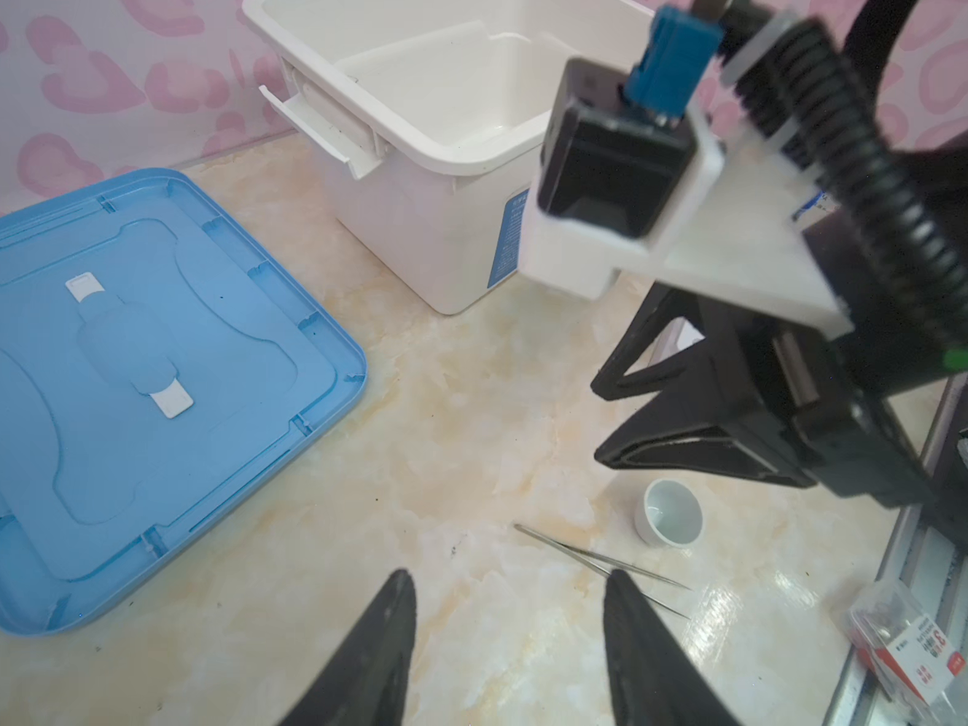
| the metal tweezers located at (568, 550) or the tiny white cup located at (663, 509) nearest fingertips | the metal tweezers |
| fingertip-to-blue lid located at (142, 366) distance | 36.0 cm |
